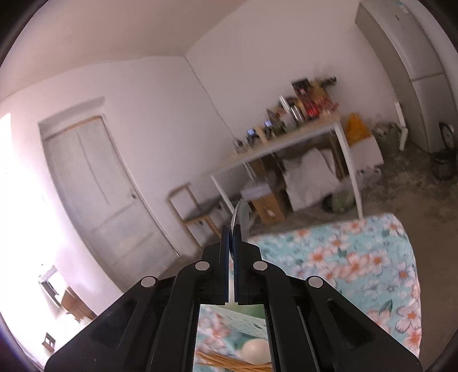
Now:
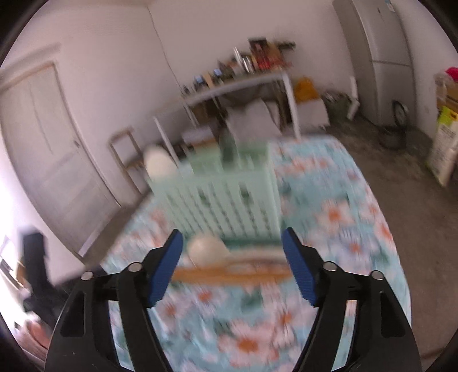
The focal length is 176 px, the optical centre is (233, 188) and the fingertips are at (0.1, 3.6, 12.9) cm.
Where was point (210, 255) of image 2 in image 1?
[261, 355]
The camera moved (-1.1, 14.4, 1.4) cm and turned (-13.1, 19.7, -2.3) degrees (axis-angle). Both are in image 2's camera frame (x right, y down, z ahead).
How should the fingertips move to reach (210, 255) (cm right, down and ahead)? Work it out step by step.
Same point in image 1: (261, 355)
Lens distortion: too large to triangulate
Depth: about 25.4 cm
Right of the camera: about -3.5 cm
Down from the camera: about 10.3 cm
Offset = (right, down, depth) - fingertips = (-3.5, 10.3, 25.4) - (0.1, 3.6, 12.9) = (-3.6, 6.7, 12.5) cm
Between the fingers? no
